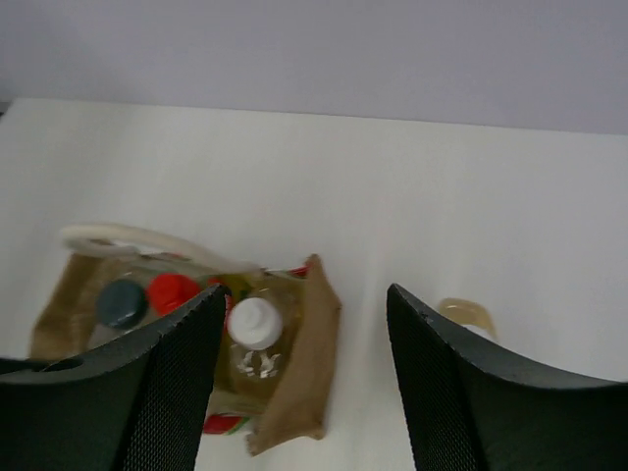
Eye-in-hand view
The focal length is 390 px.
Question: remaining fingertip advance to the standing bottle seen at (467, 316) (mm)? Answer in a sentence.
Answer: For the fingertips to be even with the standing bottle seen at (467, 316), the arm must advance 42 millimetres.

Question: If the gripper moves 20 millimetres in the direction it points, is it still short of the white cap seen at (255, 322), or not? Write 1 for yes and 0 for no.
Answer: 1

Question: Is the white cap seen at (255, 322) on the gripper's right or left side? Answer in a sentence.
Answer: From the hand's current position, the white cap seen at (255, 322) is to the left.

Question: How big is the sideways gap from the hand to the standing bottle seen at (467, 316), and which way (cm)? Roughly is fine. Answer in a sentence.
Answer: Measured left/right from the fingertips, the standing bottle seen at (467, 316) sits 10 centimetres right.

